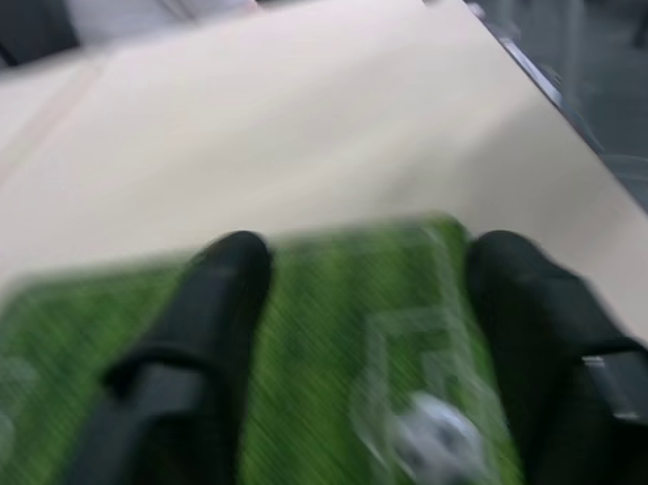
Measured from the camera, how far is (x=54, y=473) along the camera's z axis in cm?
20.2

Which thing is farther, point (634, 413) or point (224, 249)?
point (224, 249)

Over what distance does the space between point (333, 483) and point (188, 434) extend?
11.2cm

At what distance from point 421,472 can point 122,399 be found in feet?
0.389

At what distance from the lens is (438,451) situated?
0.163 metres

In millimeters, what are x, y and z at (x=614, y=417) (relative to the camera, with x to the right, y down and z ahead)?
(39, 23, 68)

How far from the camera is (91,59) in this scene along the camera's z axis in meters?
0.806

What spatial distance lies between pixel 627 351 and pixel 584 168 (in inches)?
8.39

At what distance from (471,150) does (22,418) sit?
0.268 m

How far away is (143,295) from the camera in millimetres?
281

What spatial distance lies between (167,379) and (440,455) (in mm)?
118

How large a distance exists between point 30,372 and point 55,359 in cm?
1.3

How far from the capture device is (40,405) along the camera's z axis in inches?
9.24

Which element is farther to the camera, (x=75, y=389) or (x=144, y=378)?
(x=75, y=389)

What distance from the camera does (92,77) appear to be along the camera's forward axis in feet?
2.336

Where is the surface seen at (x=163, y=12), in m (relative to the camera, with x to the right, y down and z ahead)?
(-0.303, -0.436, 0.963)

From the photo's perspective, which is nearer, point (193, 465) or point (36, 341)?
point (193, 465)

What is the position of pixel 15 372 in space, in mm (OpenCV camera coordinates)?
(-153, 65, 258)

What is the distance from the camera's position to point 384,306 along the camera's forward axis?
22.3cm

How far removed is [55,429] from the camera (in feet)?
0.722

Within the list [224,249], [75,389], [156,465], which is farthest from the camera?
[75,389]

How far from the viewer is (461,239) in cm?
24.3

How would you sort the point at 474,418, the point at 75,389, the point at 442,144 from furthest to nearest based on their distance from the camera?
the point at 442,144 > the point at 75,389 > the point at 474,418
